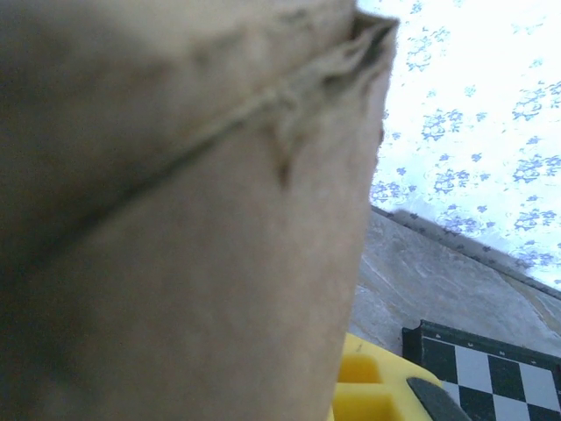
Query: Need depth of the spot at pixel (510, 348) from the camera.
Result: 0.387 m.
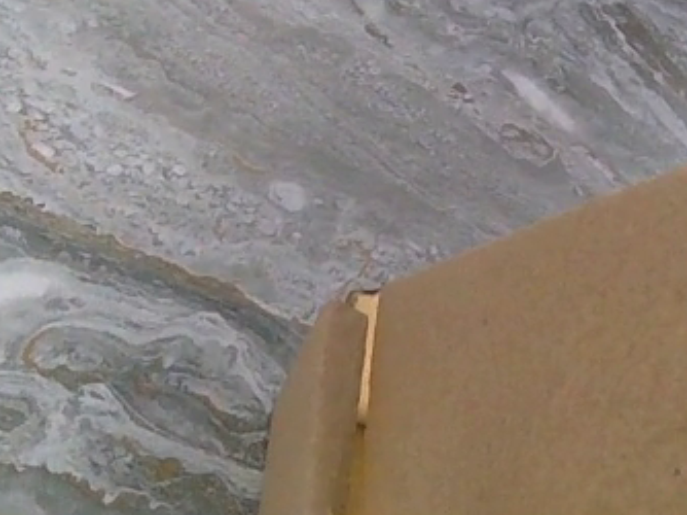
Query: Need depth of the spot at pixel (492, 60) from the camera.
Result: 0.296 m.
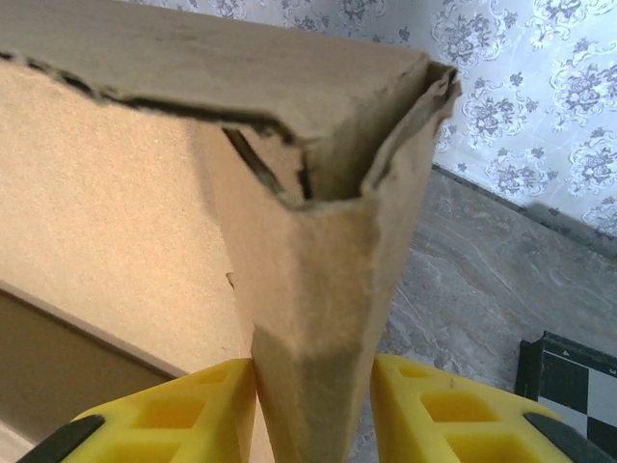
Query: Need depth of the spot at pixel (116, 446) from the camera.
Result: 0.057 m.
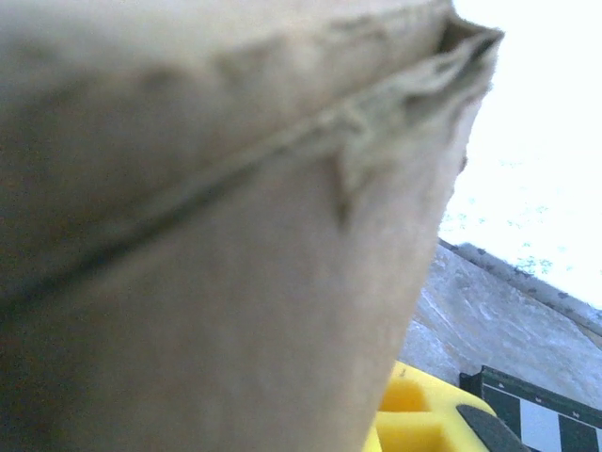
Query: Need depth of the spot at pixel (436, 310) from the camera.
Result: 0.436 m.
